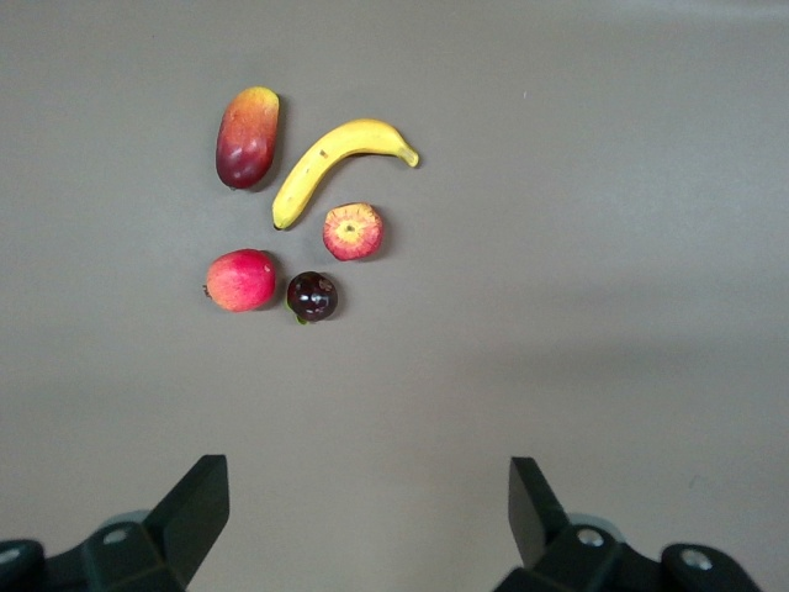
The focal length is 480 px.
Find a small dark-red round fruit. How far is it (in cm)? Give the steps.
Pixel: (311, 297)
Endpoints: (286, 297), (337, 297)
Span in the image = 337 − 286 = 51 px
True span ≈ 5.9 cm
Distance from the camera = focal length × true span ÷ span in the image = 480 × 5.9 ÷ 51 = 55.5 cm
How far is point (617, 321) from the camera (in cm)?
58.8
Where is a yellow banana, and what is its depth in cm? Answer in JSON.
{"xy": [332, 158], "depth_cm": 55.9}
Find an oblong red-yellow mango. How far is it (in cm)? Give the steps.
Pixel: (248, 137)
Endpoints: (241, 187), (253, 88)
Span in the image = √((253 − 241)² + (187 − 88)²) = 100 px
True span ≈ 11.3 cm
Distance from the camera = focal length × true span ÷ span in the image = 480 × 11.3 ÷ 100 = 54.2 cm
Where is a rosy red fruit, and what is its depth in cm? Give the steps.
Pixel: (243, 279)
Endpoints: (206, 280), (276, 280)
Span in the image = 276 − 206 = 70 px
True span ≈ 7.9 cm
Distance from the camera = focal length × true span ÷ span in the image = 480 × 7.9 ÷ 70 = 54.2 cm
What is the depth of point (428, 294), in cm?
60.1
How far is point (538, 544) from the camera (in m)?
0.118
